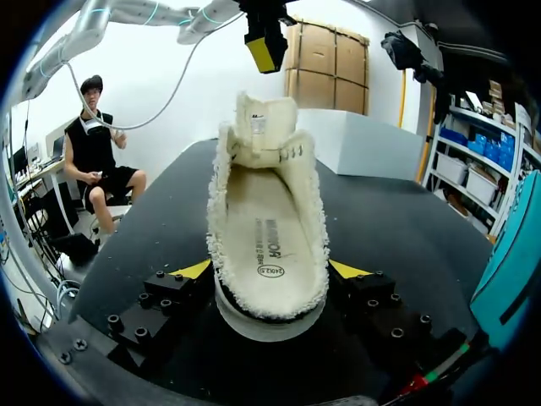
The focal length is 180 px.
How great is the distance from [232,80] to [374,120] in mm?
1337

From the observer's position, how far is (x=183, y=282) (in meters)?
0.070

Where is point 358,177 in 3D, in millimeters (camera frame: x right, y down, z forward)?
(204, -54, 375)

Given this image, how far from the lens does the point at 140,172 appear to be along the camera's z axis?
1.070m

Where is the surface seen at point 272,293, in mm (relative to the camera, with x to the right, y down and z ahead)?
(1, 52, 90)

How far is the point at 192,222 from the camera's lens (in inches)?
7.39

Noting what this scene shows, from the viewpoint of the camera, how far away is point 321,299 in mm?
81

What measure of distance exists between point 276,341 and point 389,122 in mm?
1687

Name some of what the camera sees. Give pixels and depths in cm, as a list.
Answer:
- tongue (258, 127): 18.5 cm
- insole (269, 249): 12.7 cm

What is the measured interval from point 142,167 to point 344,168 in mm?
1773

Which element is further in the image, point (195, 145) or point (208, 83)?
point (208, 83)

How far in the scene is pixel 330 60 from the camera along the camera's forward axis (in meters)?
1.133

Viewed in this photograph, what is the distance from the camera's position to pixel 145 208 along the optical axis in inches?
8.02

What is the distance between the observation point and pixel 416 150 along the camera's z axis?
0.368 meters

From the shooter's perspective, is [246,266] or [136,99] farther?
[136,99]

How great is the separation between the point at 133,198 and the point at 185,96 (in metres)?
0.941

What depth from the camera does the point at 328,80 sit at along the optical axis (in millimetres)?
1220

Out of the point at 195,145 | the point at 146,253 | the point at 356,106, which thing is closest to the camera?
the point at 146,253
